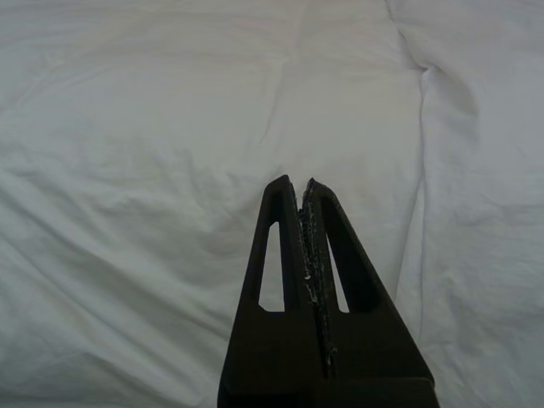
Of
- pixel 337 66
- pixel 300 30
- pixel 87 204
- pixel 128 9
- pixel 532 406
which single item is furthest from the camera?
pixel 128 9

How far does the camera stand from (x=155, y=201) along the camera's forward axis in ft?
1.394

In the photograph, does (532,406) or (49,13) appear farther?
(49,13)

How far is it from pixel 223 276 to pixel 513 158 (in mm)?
312

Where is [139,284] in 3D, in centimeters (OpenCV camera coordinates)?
(-14.6, 8.9, 43.4)

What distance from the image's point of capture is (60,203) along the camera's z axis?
42.8 cm

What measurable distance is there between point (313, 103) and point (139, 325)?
326mm

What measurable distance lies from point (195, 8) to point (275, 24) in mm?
204

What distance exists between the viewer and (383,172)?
40.3cm

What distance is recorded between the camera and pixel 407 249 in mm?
379

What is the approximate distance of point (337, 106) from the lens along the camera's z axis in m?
0.462

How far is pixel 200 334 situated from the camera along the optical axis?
44.8 cm

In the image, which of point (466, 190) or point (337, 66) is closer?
point (466, 190)

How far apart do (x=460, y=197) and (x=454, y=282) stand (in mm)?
81

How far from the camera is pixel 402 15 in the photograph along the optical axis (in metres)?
0.744

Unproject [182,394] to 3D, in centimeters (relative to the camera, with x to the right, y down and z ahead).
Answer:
(-10.1, 21.7, 44.5)

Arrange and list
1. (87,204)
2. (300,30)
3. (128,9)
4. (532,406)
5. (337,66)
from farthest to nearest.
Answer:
(128,9) > (300,30) > (337,66) > (87,204) > (532,406)

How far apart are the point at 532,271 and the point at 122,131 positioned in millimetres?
438

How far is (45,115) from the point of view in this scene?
46.0 centimetres

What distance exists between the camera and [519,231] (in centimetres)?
35.3

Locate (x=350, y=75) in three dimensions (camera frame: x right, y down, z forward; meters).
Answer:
(0.104, -0.171, 0.526)

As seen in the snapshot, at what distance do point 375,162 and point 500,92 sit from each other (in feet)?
0.489
